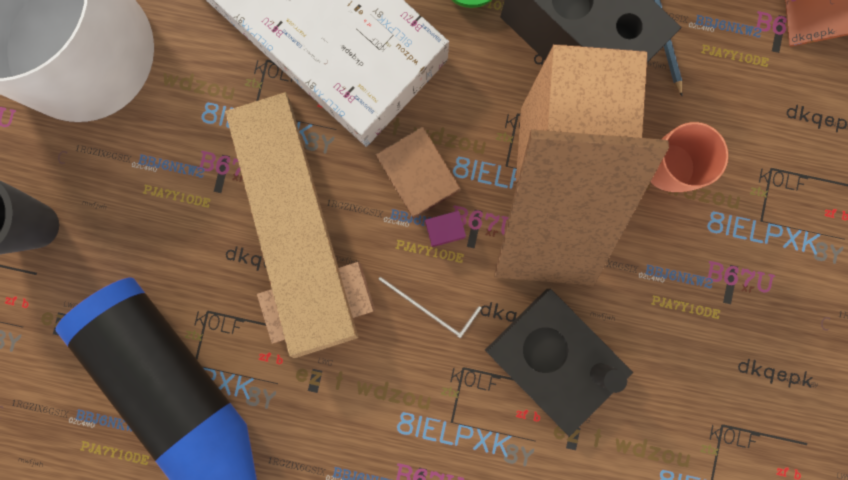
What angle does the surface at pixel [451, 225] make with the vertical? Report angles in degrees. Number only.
90
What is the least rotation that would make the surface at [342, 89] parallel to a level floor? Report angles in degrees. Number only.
0
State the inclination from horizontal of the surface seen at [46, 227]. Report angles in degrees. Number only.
82
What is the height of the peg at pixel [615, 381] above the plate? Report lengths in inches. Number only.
2
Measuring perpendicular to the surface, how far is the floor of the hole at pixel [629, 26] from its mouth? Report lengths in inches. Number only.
1
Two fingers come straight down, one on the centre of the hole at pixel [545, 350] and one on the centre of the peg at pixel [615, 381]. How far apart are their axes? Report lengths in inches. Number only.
2
